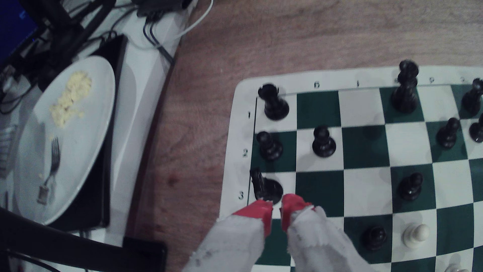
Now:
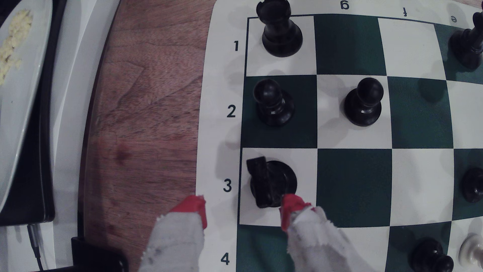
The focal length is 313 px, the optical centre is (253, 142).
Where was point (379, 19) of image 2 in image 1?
[339, 91]
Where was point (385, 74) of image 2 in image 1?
[340, 125]
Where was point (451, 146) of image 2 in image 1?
[388, 165]
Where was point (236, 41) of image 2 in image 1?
[249, 112]
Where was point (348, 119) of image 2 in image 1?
[315, 153]
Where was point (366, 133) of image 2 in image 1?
[327, 161]
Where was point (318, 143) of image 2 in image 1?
[296, 168]
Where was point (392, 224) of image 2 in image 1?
[345, 215]
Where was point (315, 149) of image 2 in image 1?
[294, 172]
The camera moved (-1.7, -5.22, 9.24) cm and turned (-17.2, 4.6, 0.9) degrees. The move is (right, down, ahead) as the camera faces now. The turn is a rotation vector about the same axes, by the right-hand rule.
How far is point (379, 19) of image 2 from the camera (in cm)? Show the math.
In image 1: (339, 91)
Lens distortion: too large to triangulate
Estimated depth ≈ 14.8 cm
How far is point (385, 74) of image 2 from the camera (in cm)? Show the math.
In image 1: (340, 125)
Lens distortion: too large to triangulate
Estimated depth ≈ 14.3 cm
